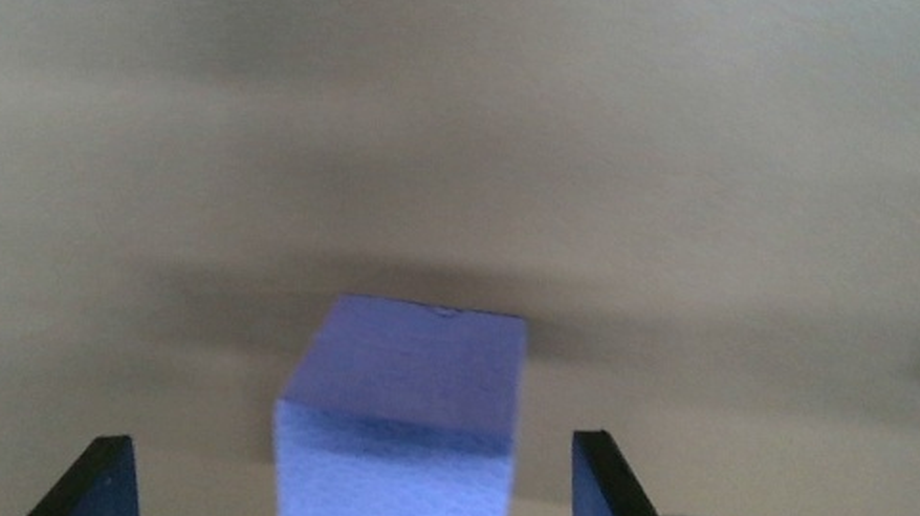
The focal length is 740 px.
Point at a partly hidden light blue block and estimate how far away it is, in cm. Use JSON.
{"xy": [396, 409], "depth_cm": 18.0}
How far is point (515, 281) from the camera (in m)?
0.221
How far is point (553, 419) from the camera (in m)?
0.234
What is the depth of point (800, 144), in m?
0.194
